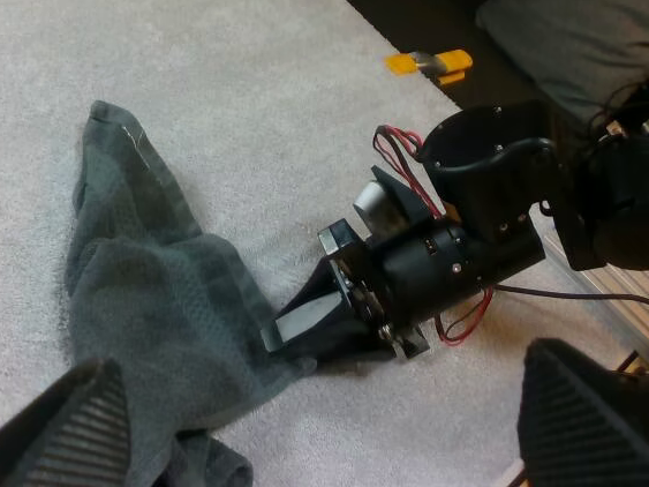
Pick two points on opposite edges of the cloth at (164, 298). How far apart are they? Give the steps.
Physical span ≈ 13.6 cm
Endpoints: (76, 360), (235, 250)
Apparent span = √((235 − 76)² + (360 − 250)²) = 193 px
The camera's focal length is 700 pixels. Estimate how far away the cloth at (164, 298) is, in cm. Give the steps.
Depth = focal length × physical span / apparent span = 700 × 13.6 / 193 = 49.3 cm
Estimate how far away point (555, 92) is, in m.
1.288
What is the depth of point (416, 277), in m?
0.427
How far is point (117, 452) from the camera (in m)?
0.100
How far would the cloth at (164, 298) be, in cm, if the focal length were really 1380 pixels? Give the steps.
Depth = focal length × physical span / apparent span = 1380 × 13.6 / 193 = 97.2 cm
